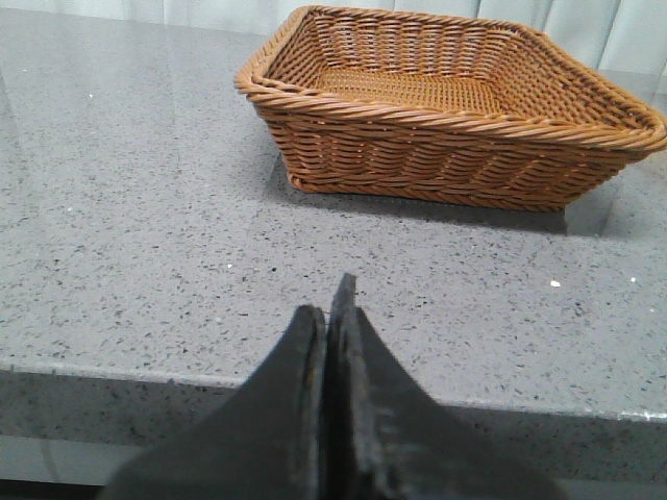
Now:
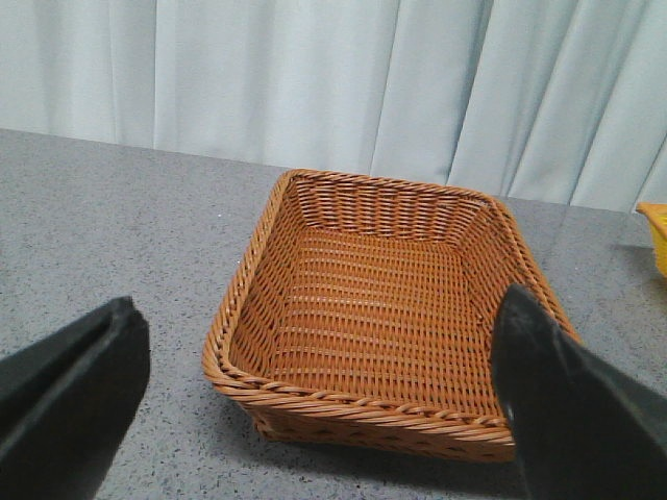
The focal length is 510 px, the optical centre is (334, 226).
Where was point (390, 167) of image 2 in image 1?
hidden
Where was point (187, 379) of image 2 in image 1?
[217, 155]
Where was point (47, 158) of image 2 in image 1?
[57, 27]
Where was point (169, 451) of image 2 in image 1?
[205, 195]
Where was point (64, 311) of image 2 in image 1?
[86, 113]
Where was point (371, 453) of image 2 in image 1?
[411, 203]
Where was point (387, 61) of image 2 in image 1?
out of view
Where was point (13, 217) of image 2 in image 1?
[27, 59]
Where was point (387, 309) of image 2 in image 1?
hidden
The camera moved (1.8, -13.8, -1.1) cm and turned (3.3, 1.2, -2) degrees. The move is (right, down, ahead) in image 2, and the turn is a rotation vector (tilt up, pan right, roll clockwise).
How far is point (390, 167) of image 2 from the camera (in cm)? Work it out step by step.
In image 1: hidden, so can't triangulate
Estimated depth: about 74.3 cm
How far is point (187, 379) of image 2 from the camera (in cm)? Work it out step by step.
In image 1: (217, 155)
Lens distortion: small
With the camera's turn undone = (217, 155) rotated by (-3.3, -1.2, 2) degrees = (209, 180)
Shift in y = 180 - 379 = -199 px
Pixels from centre = 180 - 226 = -46 px
Depth = (focal length * move down - pixels from centre * move ahead) / shift = (510 * (-13.8) - (-46) * (-1.1)) / (-199) = (-7038 - 50.6) / (-199) = -7088.6 / (-199) = 35.6 cm
